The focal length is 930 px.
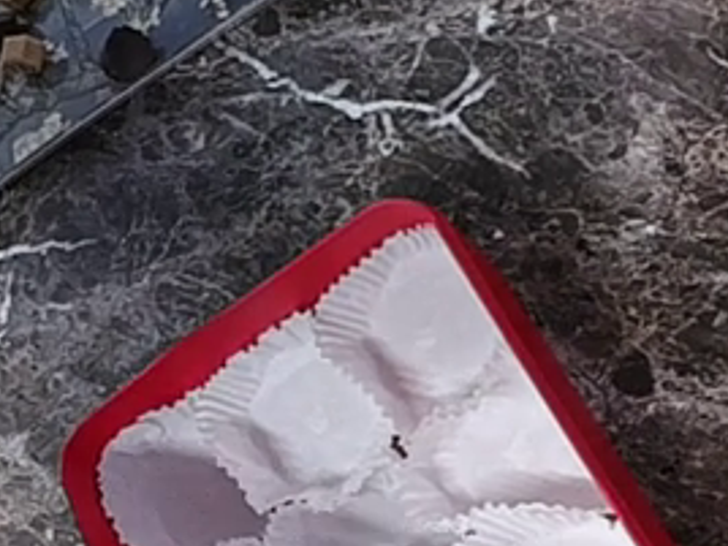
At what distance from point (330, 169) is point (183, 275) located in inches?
3.35

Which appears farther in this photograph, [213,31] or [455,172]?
[213,31]

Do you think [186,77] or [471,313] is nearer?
[471,313]

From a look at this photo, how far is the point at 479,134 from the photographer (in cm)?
38.1

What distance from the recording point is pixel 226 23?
0.448 m

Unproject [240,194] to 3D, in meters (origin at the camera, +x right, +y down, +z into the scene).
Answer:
(-0.057, -0.036, 0.424)

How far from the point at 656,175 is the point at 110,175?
27.2cm

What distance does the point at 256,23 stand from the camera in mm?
452

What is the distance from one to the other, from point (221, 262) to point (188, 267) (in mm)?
18

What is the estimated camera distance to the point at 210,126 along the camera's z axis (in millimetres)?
444

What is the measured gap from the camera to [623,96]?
35.7 cm

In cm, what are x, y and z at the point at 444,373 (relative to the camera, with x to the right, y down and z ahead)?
(3.0, 3.8, 34.9)

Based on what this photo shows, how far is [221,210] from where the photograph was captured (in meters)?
0.427

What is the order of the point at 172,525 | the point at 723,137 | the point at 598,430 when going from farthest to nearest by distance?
the point at 172,525 > the point at 723,137 > the point at 598,430

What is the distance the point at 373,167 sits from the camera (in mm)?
398

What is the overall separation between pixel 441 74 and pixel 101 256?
18.9 cm

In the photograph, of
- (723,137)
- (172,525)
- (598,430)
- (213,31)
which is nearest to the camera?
(598,430)

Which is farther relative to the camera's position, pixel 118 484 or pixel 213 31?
pixel 213 31

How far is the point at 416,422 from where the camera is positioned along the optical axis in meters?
0.339

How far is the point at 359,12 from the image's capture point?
0.425 m

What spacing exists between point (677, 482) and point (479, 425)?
0.073m

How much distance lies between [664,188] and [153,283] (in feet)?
0.770

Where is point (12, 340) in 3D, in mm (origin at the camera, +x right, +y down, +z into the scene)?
(-184, 37, 464)
